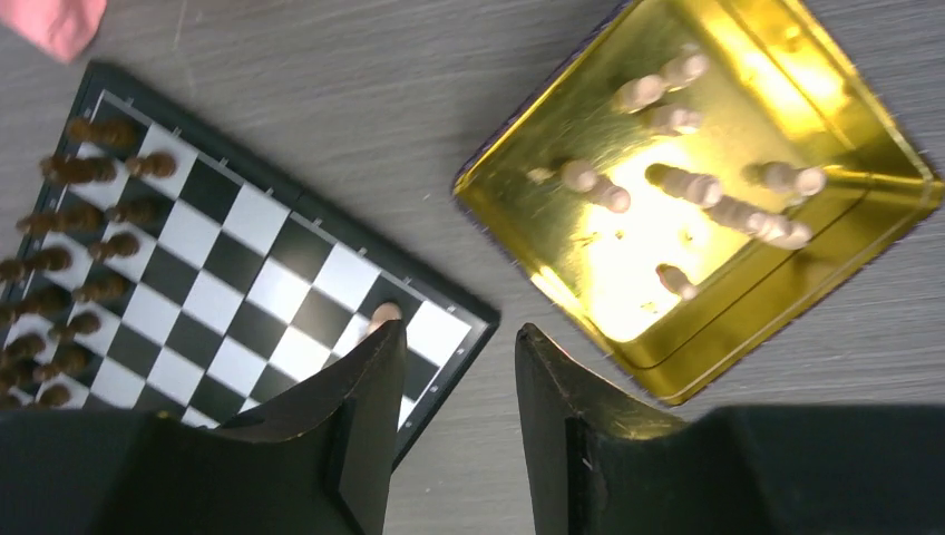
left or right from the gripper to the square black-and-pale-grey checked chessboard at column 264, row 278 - left
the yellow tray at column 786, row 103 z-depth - 26.0 cm
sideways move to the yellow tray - right: 17.7 cm
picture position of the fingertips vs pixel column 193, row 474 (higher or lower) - higher
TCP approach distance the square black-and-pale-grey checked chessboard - 10.7 cm
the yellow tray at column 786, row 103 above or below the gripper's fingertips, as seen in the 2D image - above
